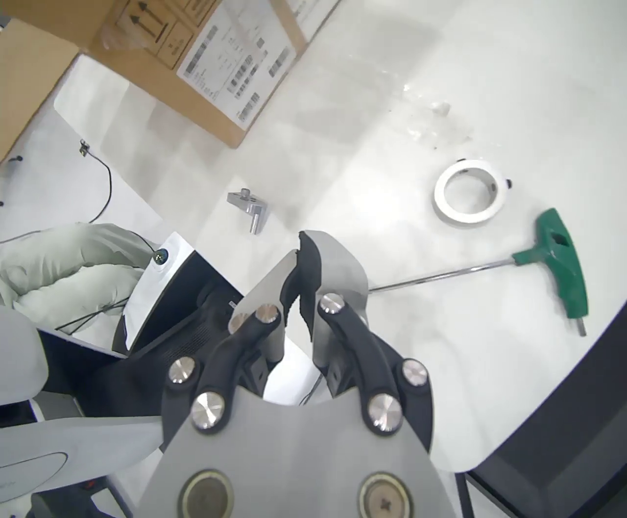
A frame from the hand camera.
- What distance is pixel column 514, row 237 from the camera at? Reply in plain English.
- From the viewpoint of this photo, pixel column 514, row 237 is 173 mm away.
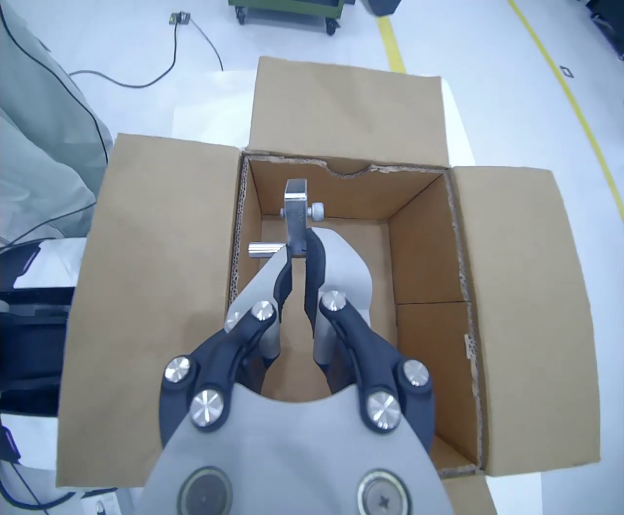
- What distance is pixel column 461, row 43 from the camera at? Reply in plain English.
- From the viewpoint of this photo, pixel column 461, row 43 is 1406 mm away.
